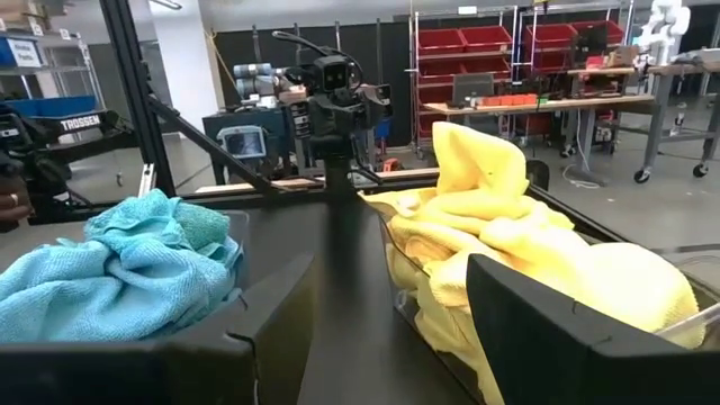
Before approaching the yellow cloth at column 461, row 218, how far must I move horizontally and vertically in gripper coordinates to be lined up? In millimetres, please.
80 mm to the right, then 73 mm down

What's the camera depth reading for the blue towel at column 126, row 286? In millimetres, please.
287 mm

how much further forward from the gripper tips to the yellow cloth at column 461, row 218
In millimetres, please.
213 mm

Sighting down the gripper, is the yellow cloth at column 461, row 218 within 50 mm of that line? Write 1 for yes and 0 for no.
0

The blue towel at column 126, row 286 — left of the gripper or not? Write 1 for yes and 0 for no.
1

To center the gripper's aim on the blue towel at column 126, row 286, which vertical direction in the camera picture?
down

